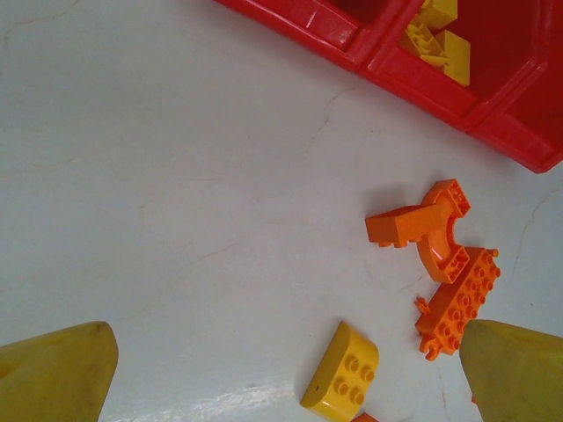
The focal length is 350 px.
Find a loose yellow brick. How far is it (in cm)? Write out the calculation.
Pixel: (343, 380)
Endpoints: (320, 363), (369, 387)
Apparent size = √((369 − 320)² + (387 − 363)²) = 55 px
Actual size ≈ 3.7 cm
Depth = focal length × actual size ÷ apparent size = 350 × 3.7 ÷ 55 = 23.5 cm
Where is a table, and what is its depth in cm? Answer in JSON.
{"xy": [176, 176], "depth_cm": 20.4}
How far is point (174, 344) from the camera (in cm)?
19.7
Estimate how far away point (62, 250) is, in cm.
17.5
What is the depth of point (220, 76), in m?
0.220
